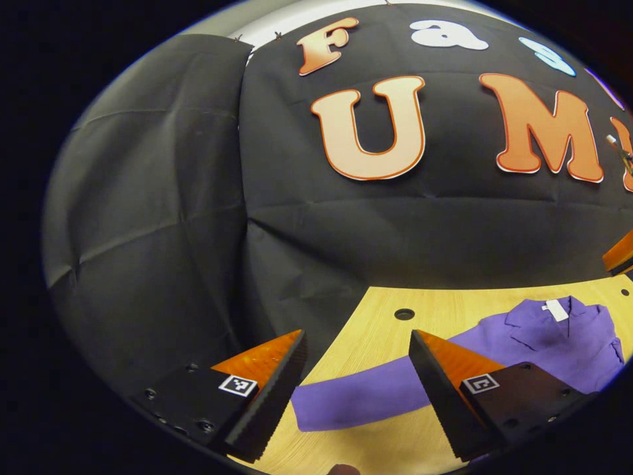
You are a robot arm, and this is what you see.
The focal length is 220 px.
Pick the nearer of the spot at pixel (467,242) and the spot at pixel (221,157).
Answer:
It looks like the spot at pixel (467,242) is nearer.
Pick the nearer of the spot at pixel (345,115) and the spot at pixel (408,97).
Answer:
It looks like the spot at pixel (408,97) is nearer.
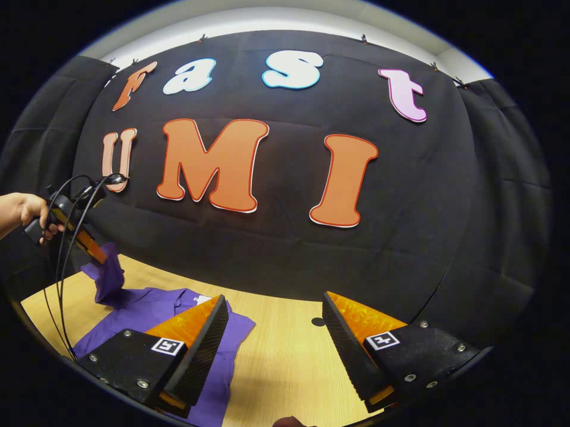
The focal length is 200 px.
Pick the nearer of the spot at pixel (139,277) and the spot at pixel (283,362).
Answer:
It looks like the spot at pixel (283,362) is nearer.
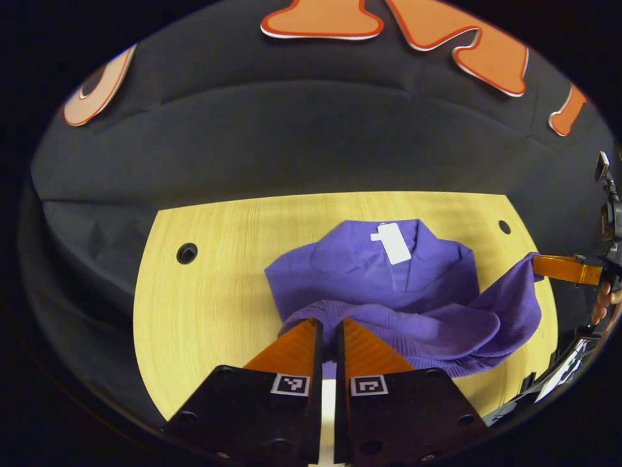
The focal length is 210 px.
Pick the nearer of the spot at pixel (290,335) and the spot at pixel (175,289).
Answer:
It looks like the spot at pixel (290,335) is nearer.
